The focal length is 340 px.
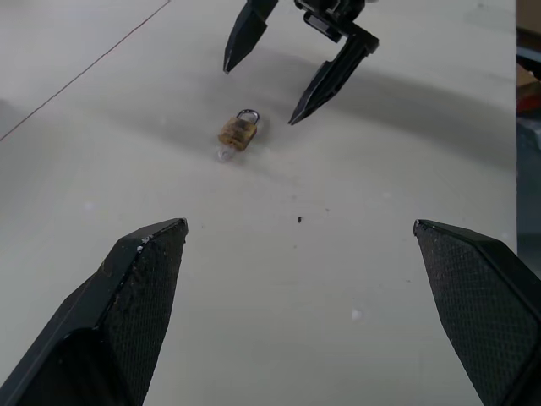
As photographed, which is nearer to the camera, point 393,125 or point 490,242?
point 490,242

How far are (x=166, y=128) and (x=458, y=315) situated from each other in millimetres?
216

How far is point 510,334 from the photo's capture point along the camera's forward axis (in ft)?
0.204

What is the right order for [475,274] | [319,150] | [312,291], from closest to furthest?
[475,274], [312,291], [319,150]

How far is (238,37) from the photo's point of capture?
0.248 m

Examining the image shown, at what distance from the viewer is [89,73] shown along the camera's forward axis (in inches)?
10.61

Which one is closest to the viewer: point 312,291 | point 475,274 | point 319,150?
point 475,274

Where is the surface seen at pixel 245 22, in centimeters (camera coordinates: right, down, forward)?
(-1.8, -13.4, 24.3)

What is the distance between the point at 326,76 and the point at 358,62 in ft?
0.076

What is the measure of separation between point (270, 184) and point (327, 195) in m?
0.038

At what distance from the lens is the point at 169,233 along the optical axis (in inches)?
3.47

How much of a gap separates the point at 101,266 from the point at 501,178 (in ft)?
0.878

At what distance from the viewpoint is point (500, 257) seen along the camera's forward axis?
0.230ft

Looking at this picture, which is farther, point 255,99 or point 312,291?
point 255,99

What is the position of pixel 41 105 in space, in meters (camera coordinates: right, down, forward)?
(-0.176, -0.077, 0.253)

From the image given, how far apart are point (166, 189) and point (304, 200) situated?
3.50 inches

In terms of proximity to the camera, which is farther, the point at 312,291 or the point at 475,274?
the point at 312,291

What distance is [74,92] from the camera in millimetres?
258

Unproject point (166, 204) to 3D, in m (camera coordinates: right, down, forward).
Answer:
(-0.064, 0.000, 0.205)

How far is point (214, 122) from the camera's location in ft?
0.797

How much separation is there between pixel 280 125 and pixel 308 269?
0.112 m

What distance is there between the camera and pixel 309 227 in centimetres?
20.5

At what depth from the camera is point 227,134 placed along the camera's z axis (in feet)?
0.778
